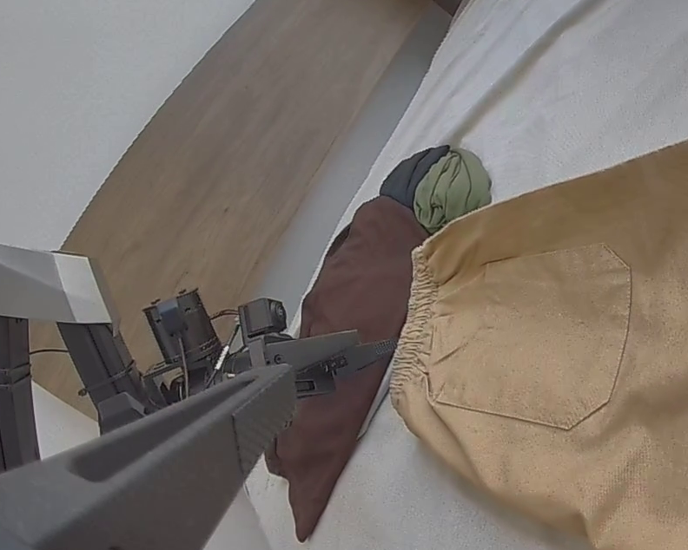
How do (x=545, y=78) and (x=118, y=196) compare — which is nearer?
(x=545, y=78)

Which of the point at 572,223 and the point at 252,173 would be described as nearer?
the point at 572,223

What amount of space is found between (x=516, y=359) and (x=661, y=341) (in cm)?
10.9

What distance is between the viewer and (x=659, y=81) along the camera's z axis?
11.27 inches

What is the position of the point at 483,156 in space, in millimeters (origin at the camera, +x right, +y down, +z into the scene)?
(176, -149, 549)

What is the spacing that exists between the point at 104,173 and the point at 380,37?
31.01 inches

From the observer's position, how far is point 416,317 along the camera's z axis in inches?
16.16

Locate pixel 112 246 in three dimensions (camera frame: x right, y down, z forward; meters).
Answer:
(-0.488, -0.038, 0.962)

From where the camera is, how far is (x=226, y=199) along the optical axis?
102.5cm

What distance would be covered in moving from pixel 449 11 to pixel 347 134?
1.868ft

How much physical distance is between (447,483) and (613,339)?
7.07 inches

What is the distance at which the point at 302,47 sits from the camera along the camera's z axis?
3.597 feet

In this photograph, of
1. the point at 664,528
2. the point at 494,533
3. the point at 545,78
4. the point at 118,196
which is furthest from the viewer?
the point at 118,196

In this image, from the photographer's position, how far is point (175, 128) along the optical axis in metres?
1.009

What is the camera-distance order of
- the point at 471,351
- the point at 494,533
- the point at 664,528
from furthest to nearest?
the point at 471,351 → the point at 494,533 → the point at 664,528

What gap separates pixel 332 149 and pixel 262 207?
0.223 meters

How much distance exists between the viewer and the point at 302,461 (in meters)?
0.573

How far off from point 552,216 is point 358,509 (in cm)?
34.1

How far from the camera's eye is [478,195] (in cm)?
48.8

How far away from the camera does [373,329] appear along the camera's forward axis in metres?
0.533

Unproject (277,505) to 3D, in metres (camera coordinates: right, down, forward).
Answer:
(-0.105, 0.322, 0.648)

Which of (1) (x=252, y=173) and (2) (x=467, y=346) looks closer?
(2) (x=467, y=346)

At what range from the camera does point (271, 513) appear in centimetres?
65.5
